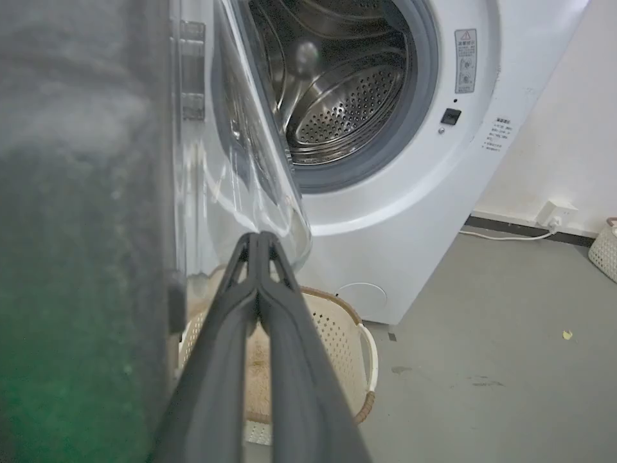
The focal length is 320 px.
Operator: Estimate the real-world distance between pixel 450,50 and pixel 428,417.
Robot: Around 62.5 centimetres.
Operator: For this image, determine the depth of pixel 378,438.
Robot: Around 56.9 centimetres.
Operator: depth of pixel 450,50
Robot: Around 42.7 centimetres.
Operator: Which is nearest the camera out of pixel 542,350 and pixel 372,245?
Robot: Pixel 372,245.
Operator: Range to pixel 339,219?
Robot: Around 57.8 centimetres.
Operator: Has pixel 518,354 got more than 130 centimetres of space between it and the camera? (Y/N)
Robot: N.
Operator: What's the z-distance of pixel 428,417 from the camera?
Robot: Around 62.4 centimetres.
